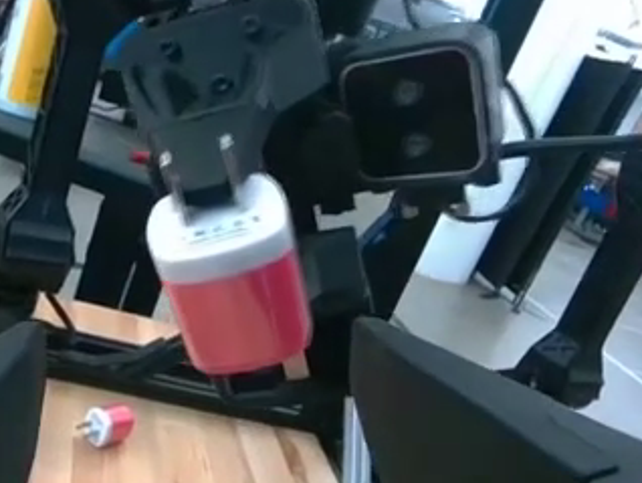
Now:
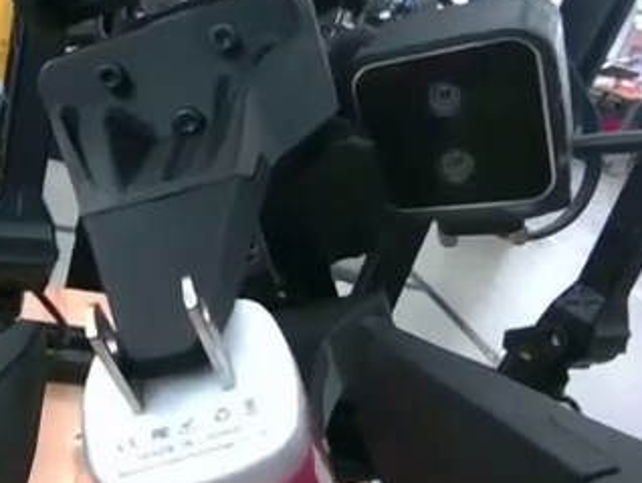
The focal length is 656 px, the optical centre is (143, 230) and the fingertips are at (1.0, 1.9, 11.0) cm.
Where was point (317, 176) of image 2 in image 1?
[312, 140]
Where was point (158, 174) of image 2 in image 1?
[200, 109]
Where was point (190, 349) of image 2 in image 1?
[222, 184]
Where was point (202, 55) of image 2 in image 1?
[235, 37]
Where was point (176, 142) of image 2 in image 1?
[212, 96]
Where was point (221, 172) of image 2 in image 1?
[244, 101]
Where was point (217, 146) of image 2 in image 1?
[240, 94]
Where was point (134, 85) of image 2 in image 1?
[184, 55]
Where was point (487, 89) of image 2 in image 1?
[437, 87]
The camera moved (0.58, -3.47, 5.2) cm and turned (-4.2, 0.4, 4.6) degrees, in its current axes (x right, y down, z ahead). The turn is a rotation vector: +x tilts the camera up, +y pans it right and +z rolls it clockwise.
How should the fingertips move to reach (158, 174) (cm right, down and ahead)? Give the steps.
In image 1: (200, 109)
Lens distortion: small
Without the rotation = (200, 109) rotated by (4.2, -0.4, -4.6) degrees = (184, 55)
Disparity in y = 55 - 174 = -119 px
Pixels from centre = 55 - 230 = -175 px
Depth = (focal length * move down - pixels from centre * move ahead) / disparity = (656 * (-3.47) - (-175) * 5.2) / (-119) = (-2276.32 - (-910)) / (-119) = -1366.32 / (-119) = 11.5 cm
Right of the camera = (x - centre x) * depth / focal length = (158 - 143) * 11.5 / 656 = 0.3 cm
Down from the camera = (y - centre y) * depth / focal length = (174 - 230) * 11.5 / 656 = -1.0 cm
Offset = (right, down, depth) - fingertips = (0.3, -1.0, 11.5) - (1.0, 1.9, 11.0) = (-0.7, -2.9, 0.5) cm
If I closed now, would that point be between the fingertips? no
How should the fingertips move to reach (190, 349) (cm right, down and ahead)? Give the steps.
In image 1: (222, 184)
Lens distortion: small
Without the rotation = (222, 184) rotated by (4.2, -0.4, -4.6) degrees = (212, 129)
Disparity in y = 129 - 349 = -220 px
Pixels from centre = 129 - 230 = -101 px
Depth = (focal length * move down - pixels from centre * move ahead) / disparity = (656 * (-3.47) - (-101) * 5.2) / (-220) = (-2276.32 - (-525.2)) / (-220) = -1751.12 / (-220) = 8.0 cm
Right of the camera = (x - centre x) * depth / focal length = (190 - 143) * 8.0 / 656 = 0.6 cm
Down from the camera = (y - centre y) * depth / focal length = (349 - 230) * 8.0 / 656 = 1.5 cm
Offset = (right, down, depth) - fingertips = (0.6, 1.5, 8.0) - (1.0, 1.9, 11.0) = (-0.4, -0.4, -3.0) cm
If I closed now, would that point be between the fingertips? maybe
